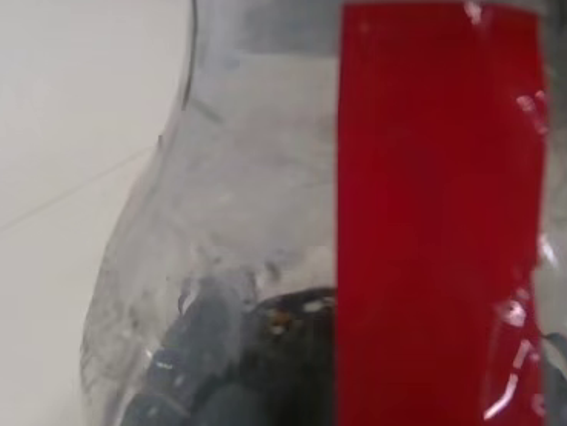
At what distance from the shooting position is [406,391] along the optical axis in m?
0.088

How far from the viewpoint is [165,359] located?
3.22 inches

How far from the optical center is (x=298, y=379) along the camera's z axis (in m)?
0.081

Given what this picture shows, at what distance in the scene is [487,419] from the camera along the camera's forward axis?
0.261 ft

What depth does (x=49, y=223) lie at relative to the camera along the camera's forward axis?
1.044 ft

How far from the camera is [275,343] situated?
89 millimetres

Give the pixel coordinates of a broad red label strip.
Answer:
(443, 300)
